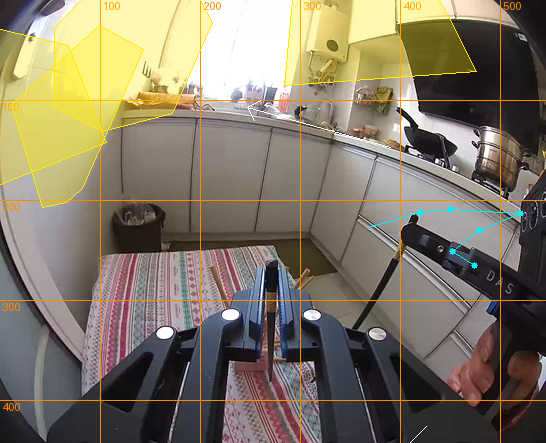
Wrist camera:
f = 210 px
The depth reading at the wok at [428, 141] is 0.755m.
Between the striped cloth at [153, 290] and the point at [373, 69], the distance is 2.000m.
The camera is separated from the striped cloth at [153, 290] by 0.475m.
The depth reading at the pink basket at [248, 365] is 0.338m.
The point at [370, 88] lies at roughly 1.254m from the camera.
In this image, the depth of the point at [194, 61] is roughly 1.216m.
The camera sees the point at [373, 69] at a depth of 1.239m.
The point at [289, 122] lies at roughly 1.143m from the camera.
